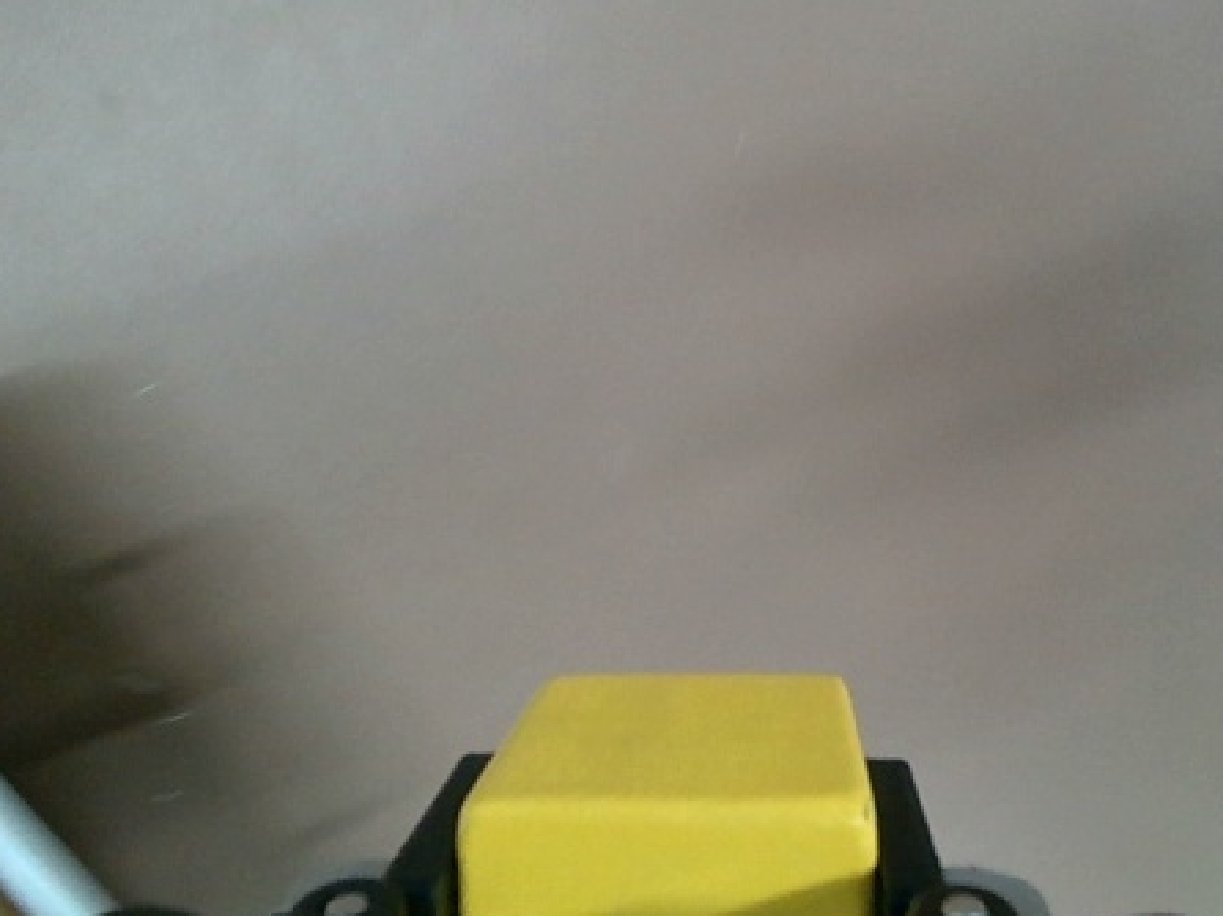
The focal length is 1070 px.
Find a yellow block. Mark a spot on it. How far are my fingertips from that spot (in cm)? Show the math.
Where the fingertips would meet: pixel (691, 818), depth: about 16.4 cm
Yellow block: pixel (664, 826), depth: about 12.2 cm
Ahead = object depth - fingertip depth = 12.2 - 16.4 = -4.2 cm
Right of the fingertips: about 0.0 cm
Down from the fingertips: about -1.4 cm
Total distance = sqrt(ahead^2 + right^2 + down^2) = sqrt((-4.2)^2 + 0.0^2 + (-1.4)^2) = 4.4 cm
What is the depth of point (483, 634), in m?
0.509
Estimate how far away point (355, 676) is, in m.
0.511
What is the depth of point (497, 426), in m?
0.475
